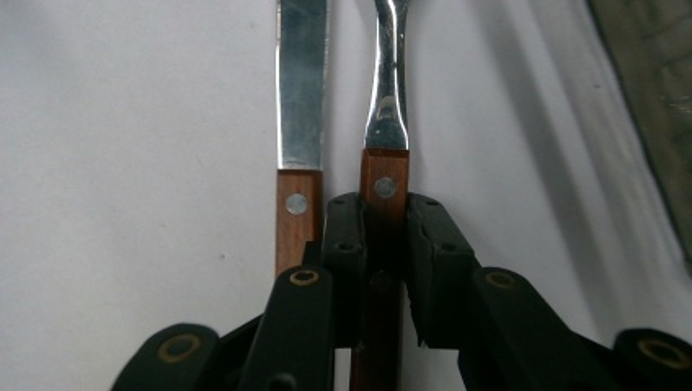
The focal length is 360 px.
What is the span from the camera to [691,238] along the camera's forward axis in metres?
0.098

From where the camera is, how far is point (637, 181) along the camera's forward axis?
0.341 ft

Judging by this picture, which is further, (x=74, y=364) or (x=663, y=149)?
(x=74, y=364)

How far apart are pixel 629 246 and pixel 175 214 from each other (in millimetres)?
140

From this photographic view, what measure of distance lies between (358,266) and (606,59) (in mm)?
96

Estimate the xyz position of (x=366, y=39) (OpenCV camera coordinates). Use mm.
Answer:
(6, -46, 104)

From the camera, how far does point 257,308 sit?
11.4 cm

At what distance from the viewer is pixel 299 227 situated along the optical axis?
0.100 meters

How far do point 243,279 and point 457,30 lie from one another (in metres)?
0.100

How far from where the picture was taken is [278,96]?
0.340ft

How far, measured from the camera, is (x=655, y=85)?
0.089 meters

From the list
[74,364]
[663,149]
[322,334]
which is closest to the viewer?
[322,334]

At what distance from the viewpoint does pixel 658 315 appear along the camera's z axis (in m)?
0.108

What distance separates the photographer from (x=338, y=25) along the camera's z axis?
0.342ft

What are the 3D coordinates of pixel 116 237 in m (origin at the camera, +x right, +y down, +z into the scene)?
(-0.074, 0.013, 0.114)

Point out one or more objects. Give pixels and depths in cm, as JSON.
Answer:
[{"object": "knife", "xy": [301, 105], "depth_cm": 10.2}]

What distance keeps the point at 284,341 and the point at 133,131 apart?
0.093 meters

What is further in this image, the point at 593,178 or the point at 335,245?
the point at 593,178
